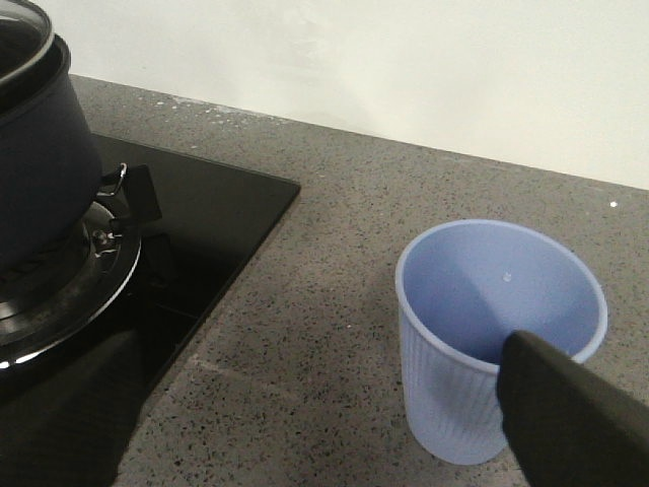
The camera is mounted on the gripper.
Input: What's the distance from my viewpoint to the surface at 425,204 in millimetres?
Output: 405
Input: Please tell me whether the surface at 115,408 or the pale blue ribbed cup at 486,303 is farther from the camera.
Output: pale blue ribbed cup at 486,303
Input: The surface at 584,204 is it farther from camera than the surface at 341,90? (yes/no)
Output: No.
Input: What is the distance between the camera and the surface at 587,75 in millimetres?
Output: 384
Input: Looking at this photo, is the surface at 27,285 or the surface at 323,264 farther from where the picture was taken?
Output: surface at 323,264
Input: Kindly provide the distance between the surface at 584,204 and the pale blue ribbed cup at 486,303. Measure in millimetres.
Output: 210
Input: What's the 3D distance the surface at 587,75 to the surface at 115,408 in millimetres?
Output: 408
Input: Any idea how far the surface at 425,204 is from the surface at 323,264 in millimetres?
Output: 105
